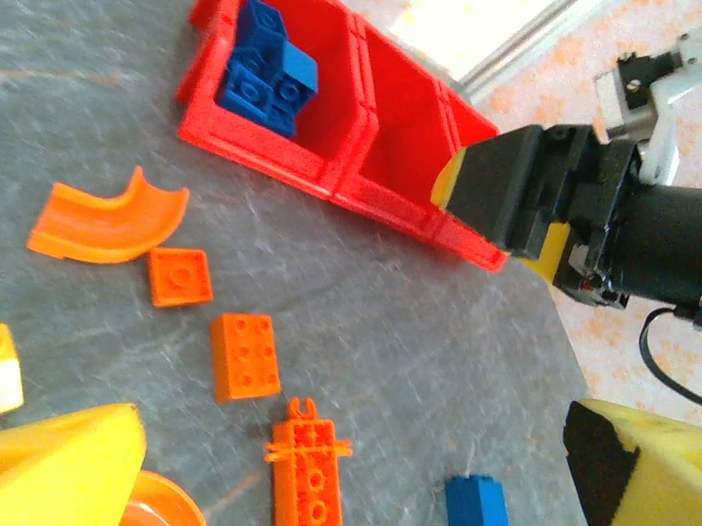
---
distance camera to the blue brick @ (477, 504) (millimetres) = 311
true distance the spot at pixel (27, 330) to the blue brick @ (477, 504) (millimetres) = 305
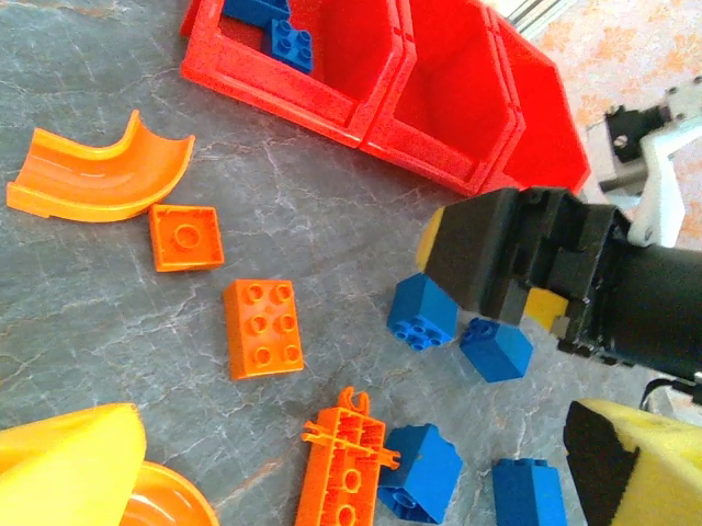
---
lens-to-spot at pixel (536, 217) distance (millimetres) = 189
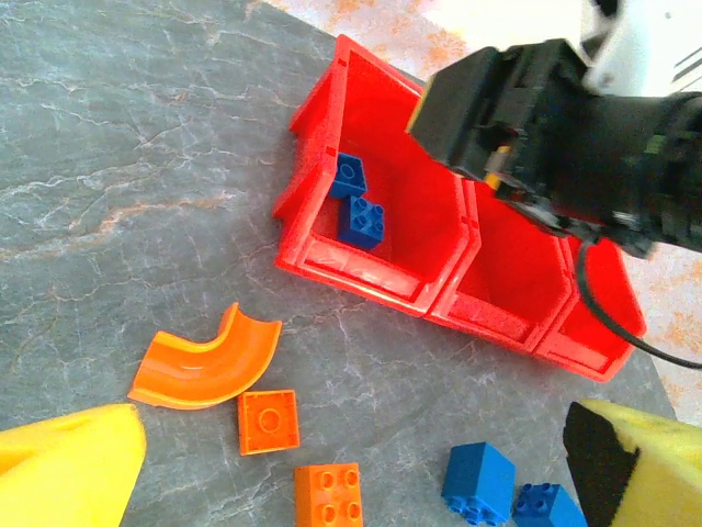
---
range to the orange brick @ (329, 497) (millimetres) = 232
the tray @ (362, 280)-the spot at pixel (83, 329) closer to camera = spot at pixel (83, 329)
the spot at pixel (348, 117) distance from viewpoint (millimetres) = 374
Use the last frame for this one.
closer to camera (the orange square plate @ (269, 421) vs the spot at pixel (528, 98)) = spot at pixel (528, 98)
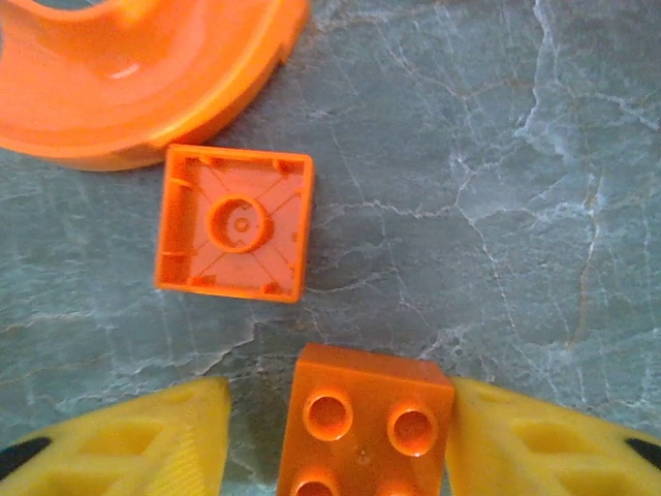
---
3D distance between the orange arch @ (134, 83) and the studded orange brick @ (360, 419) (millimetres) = 87
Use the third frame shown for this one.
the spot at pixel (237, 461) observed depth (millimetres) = 231
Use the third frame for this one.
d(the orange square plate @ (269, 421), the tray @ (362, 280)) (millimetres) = 108
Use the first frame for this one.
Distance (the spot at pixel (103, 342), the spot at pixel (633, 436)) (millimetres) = 227
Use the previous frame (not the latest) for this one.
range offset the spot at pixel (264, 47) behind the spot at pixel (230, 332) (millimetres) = 145
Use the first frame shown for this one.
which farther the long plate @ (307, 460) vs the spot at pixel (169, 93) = spot at pixel (169, 93)
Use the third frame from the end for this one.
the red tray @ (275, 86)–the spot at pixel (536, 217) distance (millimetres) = 165
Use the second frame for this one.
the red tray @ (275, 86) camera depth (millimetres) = 255
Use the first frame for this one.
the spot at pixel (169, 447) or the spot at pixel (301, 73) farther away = spot at pixel (301, 73)
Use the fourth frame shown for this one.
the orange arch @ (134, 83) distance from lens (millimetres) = 90
